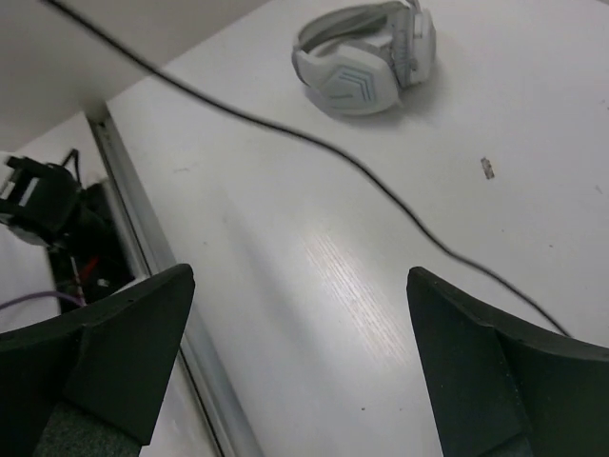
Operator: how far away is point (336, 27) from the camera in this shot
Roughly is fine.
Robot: 57 cm
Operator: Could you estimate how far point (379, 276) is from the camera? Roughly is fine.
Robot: 42 cm
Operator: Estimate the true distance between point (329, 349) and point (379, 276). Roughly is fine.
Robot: 10 cm
